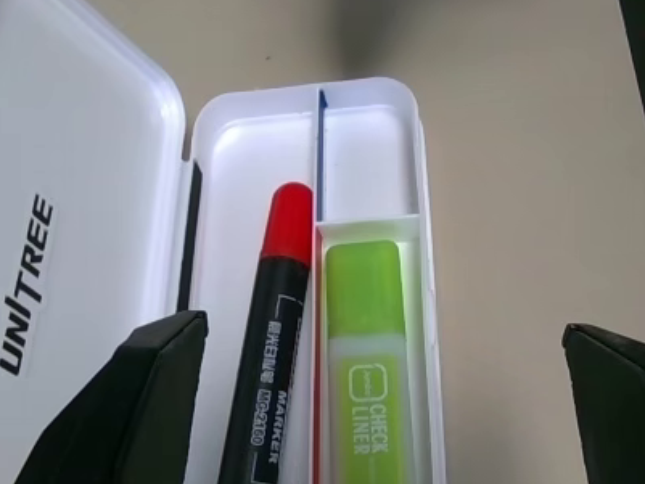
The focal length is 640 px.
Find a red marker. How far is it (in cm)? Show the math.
Pixel: (261, 378)
Edges: (239, 364), (293, 373)
Size in the image = √((293 - 239)² + (373 - 364)²) = 55 px
True size ≈ 1.8 cm
Depth = focal length × true size / size in the image = 640 × 1.8 / 55 = 20.9 cm
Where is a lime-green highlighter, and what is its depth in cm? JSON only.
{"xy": [372, 410], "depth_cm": 19.3}
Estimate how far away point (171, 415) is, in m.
0.101
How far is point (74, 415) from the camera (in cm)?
8.7
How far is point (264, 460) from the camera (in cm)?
19.1
